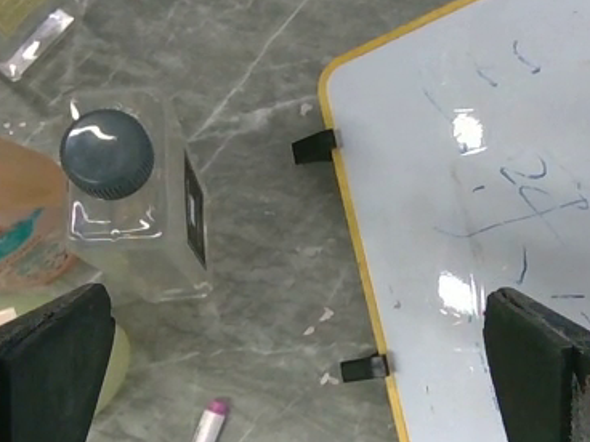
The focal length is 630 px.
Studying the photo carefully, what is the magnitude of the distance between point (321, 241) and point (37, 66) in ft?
0.788

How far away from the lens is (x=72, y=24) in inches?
18.43

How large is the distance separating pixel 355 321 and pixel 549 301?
0.418ft

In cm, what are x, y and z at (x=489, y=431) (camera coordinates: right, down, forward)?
(10.9, 11.8, 34.6)

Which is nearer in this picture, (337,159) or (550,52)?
(550,52)

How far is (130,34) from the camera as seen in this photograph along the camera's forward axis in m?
0.467

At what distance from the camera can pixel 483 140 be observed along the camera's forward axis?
0.363 m

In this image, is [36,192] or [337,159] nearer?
[36,192]

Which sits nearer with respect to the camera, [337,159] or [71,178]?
[71,178]

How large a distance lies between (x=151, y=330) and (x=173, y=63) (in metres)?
0.192

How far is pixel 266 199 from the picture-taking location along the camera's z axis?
0.435 meters

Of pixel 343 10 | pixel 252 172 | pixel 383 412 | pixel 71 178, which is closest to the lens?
pixel 71 178

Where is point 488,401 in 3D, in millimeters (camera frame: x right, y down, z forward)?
(109, 101, 349)

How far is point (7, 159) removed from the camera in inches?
12.10

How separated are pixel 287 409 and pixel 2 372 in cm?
32.0

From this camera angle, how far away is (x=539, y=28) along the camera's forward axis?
35.1 cm

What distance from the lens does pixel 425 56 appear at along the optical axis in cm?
38.7

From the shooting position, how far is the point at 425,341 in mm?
371

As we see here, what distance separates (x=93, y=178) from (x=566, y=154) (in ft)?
0.801

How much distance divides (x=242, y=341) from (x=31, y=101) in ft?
0.745

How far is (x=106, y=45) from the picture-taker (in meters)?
0.464

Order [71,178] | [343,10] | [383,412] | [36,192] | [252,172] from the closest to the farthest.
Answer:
[71,178] → [36,192] → [383,412] → [252,172] → [343,10]

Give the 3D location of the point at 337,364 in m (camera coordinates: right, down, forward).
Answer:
(0.028, 0.093, 0.407)
